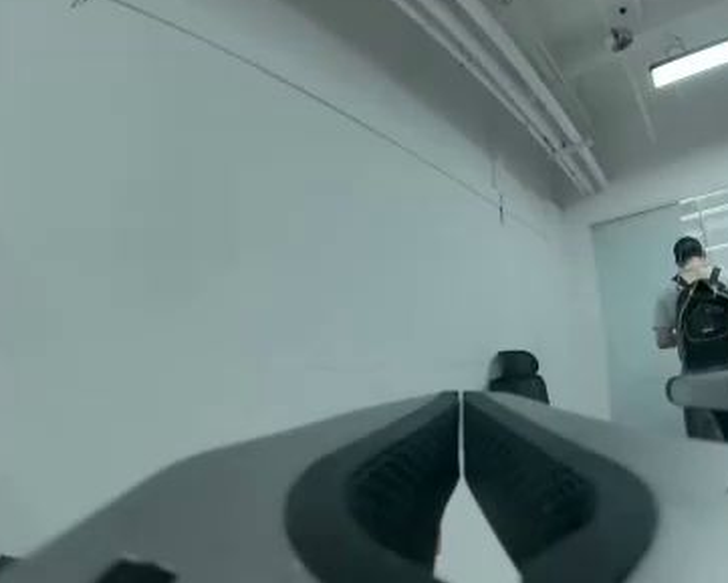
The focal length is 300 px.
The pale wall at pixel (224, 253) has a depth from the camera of 0.99 m.
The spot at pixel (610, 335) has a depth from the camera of 2.19 m.
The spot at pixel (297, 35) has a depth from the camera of 1.17 m.
